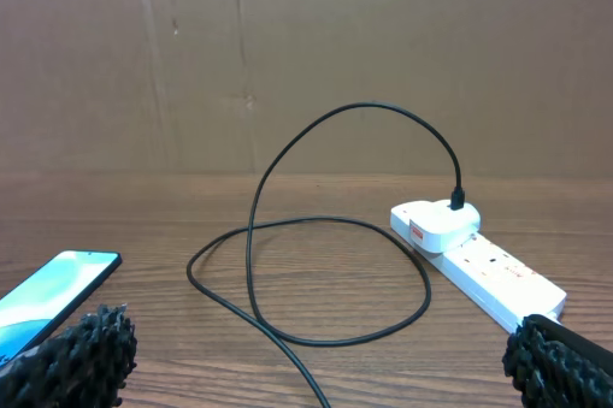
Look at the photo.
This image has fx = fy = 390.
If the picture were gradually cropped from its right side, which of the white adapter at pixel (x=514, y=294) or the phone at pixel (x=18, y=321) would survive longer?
the phone
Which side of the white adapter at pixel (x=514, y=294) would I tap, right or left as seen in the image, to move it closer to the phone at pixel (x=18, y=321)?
right
